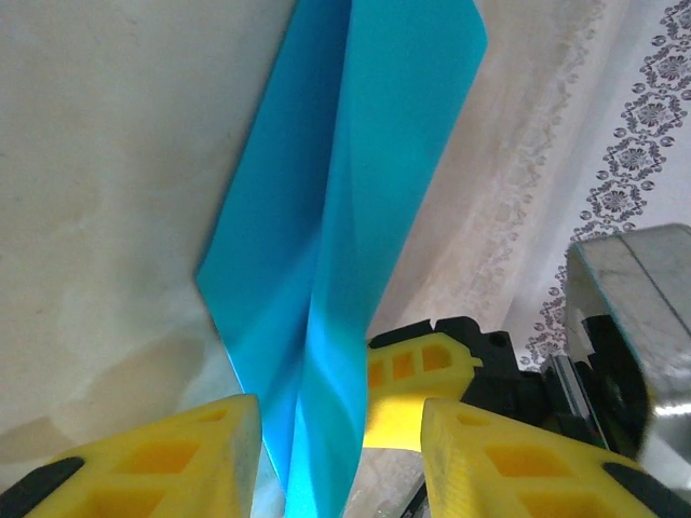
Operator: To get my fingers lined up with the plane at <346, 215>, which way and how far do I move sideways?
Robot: 0.1 cm to the right
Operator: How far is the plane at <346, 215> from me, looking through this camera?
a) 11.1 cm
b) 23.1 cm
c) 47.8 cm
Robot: a
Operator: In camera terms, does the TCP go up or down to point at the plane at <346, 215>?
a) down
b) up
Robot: b
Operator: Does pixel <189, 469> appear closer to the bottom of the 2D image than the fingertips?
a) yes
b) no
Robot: a
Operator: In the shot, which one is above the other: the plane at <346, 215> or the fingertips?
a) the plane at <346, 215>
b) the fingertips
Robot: a
